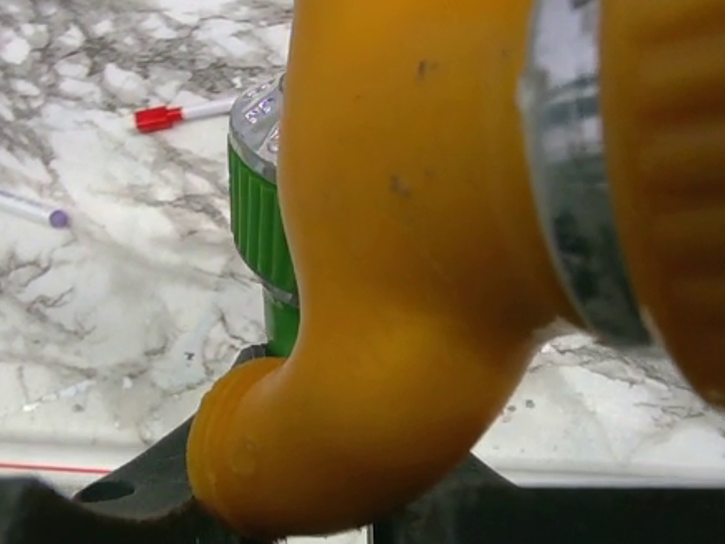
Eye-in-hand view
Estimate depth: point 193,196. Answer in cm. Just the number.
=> 45.1
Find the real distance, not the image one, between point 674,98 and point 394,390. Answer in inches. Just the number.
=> 1.3
